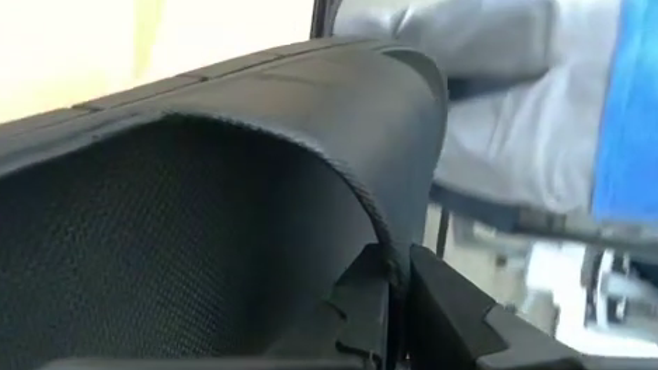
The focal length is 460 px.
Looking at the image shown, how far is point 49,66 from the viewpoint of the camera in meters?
0.252

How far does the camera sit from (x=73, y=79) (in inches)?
10.25

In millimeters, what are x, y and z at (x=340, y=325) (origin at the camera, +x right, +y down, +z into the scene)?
(2, 21, 66)

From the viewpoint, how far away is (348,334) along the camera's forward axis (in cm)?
6.3

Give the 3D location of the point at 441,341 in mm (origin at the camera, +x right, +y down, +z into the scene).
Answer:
(17, 24, 68)

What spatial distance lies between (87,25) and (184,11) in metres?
0.059

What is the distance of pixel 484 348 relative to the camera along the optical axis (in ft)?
0.194

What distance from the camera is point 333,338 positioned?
63mm

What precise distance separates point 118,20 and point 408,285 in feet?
0.839

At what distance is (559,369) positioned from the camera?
0.036 meters

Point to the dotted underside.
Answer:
(119, 255)

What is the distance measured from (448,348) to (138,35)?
0.275 m

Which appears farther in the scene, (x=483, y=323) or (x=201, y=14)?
(x=201, y=14)

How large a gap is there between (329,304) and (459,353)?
23 millimetres

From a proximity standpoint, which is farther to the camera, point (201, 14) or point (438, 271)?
point (201, 14)

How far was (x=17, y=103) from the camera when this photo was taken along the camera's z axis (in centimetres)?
24.5

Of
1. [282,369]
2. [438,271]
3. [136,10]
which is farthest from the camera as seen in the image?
[136,10]

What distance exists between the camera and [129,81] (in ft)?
0.920
